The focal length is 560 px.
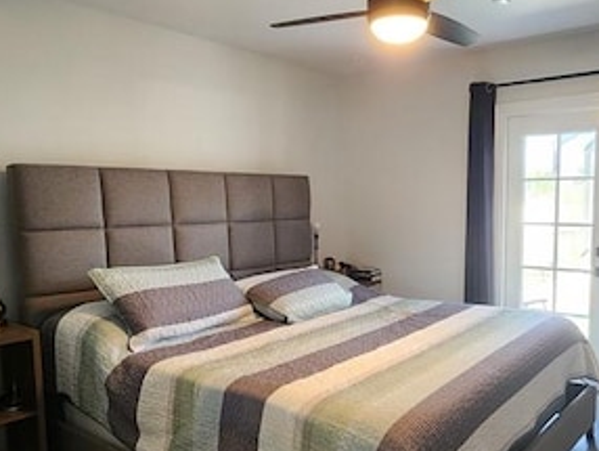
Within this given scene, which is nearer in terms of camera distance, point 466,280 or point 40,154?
point 40,154

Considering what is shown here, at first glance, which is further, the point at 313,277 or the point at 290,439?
the point at 313,277

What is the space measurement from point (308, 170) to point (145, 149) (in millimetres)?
1538

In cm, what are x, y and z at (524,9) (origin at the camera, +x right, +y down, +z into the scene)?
(133, -125, 317)

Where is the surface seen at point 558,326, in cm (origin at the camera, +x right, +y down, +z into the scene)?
(135, 53, 272)

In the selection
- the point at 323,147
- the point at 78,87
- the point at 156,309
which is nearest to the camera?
the point at 156,309

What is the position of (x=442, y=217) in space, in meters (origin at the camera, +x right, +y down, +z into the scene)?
(1.19, -0.06, 4.42)

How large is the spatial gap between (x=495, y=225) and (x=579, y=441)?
1.69 metres

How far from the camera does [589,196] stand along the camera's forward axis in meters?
3.64

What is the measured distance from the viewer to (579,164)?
3.68 metres

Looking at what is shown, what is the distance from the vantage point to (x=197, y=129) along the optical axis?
394cm

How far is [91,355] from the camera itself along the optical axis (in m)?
2.62

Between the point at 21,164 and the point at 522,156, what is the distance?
3189mm

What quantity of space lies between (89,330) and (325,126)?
9.37ft

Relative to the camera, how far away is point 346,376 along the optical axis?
2.08m

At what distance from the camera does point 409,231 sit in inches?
182

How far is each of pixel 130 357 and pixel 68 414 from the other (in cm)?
61

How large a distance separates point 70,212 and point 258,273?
1.36 m

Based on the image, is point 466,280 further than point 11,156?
Yes

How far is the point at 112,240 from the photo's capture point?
3.28 m

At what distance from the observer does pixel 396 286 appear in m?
4.74

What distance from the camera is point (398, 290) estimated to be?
471 cm

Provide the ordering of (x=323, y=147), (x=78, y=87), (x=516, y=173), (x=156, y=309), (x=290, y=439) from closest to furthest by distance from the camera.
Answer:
(x=290, y=439) < (x=156, y=309) < (x=78, y=87) < (x=516, y=173) < (x=323, y=147)
